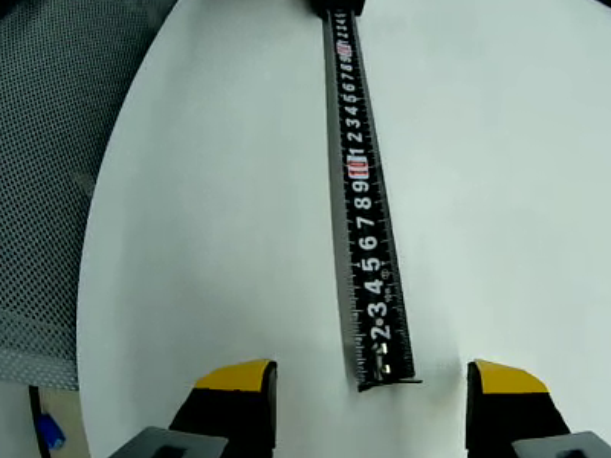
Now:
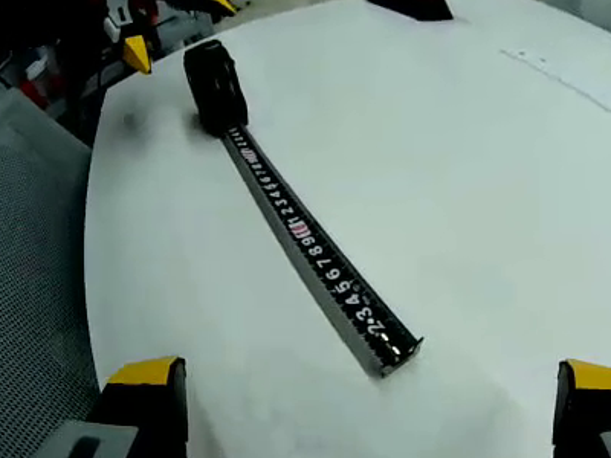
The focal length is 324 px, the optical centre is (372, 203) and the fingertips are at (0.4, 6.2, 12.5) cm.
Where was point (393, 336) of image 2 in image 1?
[392, 353]
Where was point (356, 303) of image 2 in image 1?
[375, 292]
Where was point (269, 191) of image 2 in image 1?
[346, 104]
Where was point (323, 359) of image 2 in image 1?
[309, 337]
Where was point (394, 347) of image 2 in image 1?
[387, 366]
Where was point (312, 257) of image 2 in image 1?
[355, 209]
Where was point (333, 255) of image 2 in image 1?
[379, 220]
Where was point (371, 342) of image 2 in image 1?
[366, 349]
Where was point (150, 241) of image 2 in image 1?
[196, 109]
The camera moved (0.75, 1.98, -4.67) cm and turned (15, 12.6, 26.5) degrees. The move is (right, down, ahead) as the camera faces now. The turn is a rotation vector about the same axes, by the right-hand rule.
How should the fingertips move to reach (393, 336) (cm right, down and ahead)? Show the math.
In image 1: (392, 353)
Lens distortion: small
Without the rotation = (392, 353) rotated by (-15, -12.6, -26.5) degrees = (417, 454)
Disparity in y = 454 - 336 = 118 px
Pixels from centre = 454 - 203 = 251 px
Depth = (focal length * move down - pixels from centre * move ahead) / disparity = (324 * 1.98 - 251 * (-4.67)) / 118 = (641.52 - (-1172.17)) / 118 = 1813.69 / 118 = 15.4 cm
Right of the camera: about 1.1 cm
Down from the camera: about 6.7 cm
Offset = (right, down, depth) - fingertips = (1.1, 6.7, 15.4) - (0.4, 6.2, 12.5) = (0.7, 0.5, 2.9) cm
Would closing now pinch that exact spot? no
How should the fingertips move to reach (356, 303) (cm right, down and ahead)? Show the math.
In image 1: (375, 292)
Lens distortion: small
Without the rotation = (375, 292) rotated by (-15, -12.6, -26.5) degrees = (367, 396)
Disparity in y = 396 - 303 = 93 px
Pixels from centre = 396 - 203 = 193 px
Depth = (focal length * move down - pixels from centre * move ahead) / disparity = (324 * 1.98 - 193 * (-4.67)) / 93 = (641.52 - (-901.31)) / 93 = 1542.83 / 93 = 16.6 cm
Right of the camera: about -0.8 cm
Down from the camera: about 5.3 cm
Offset = (right, down, depth) - fingertips = (-0.8, 5.3, 16.6) - (0.4, 6.2, 12.5) = (-1.2, -0.9, 4.1) cm
Would closing now pinch that exact spot? no
